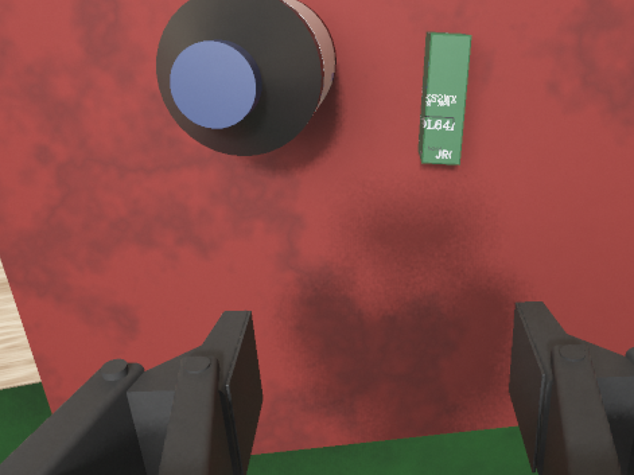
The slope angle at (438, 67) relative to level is 0 degrees.
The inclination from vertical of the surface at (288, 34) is 36 degrees.
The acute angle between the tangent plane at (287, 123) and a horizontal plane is 54 degrees.
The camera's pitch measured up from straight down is 19 degrees.
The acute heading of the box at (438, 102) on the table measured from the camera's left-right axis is 89 degrees.
